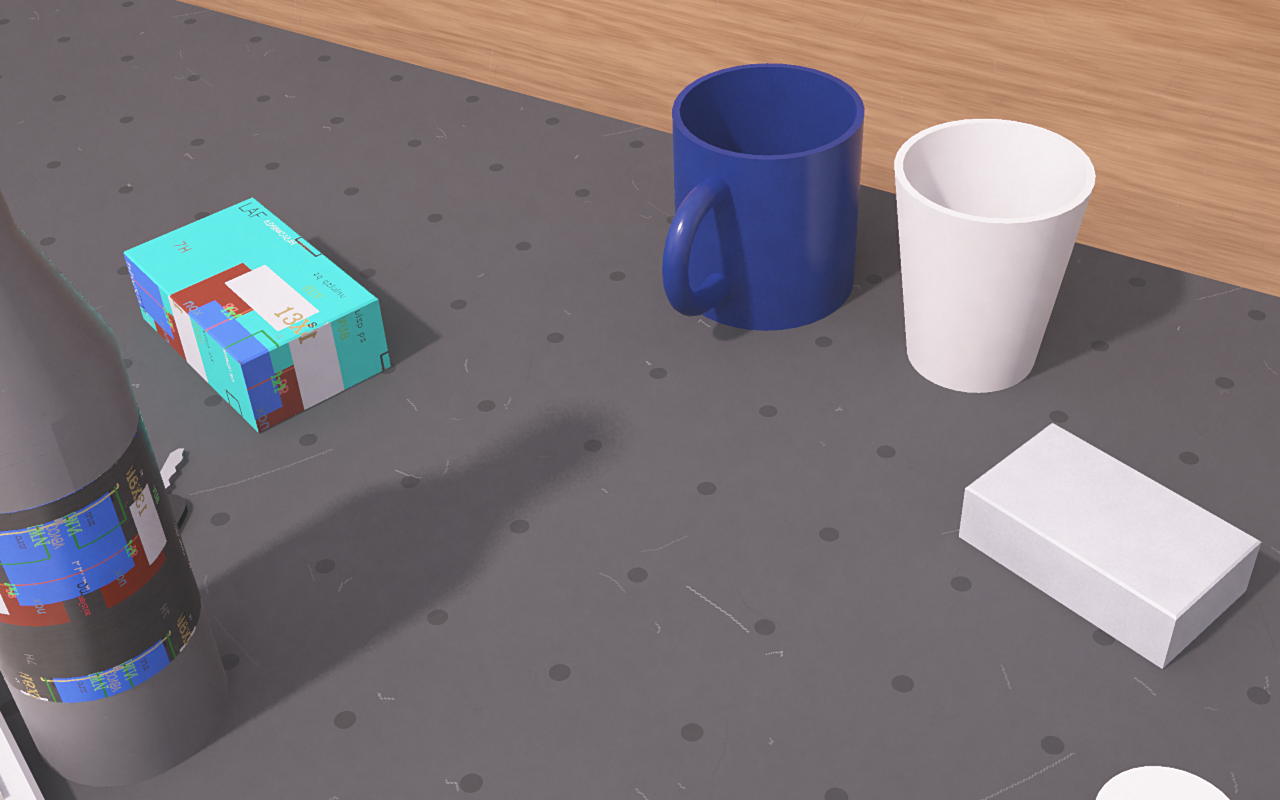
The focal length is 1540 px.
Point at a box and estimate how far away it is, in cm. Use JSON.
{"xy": [259, 312], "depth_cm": 58.7}
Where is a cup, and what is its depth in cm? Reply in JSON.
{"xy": [984, 263], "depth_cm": 54.0}
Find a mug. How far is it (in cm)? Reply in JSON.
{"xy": [764, 204], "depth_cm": 58.4}
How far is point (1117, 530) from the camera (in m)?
0.496
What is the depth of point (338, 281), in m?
0.601
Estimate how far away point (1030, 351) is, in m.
0.582
